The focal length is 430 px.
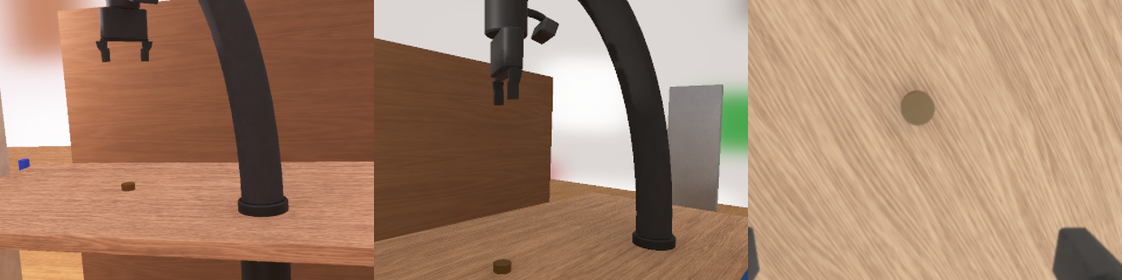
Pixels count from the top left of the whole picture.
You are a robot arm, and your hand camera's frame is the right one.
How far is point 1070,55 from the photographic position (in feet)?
1.310

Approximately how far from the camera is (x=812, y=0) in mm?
364

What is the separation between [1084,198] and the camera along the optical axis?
0.437 meters

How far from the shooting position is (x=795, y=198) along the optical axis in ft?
1.329

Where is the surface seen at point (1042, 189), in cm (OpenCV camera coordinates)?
(10.9, 4.8, 42.9)

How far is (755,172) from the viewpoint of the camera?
1.295ft

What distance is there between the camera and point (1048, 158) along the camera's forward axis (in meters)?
0.422

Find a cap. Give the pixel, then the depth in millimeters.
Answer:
[917, 107], 383 millimeters

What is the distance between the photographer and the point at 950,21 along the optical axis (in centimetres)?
38.1

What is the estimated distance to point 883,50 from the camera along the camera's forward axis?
381mm
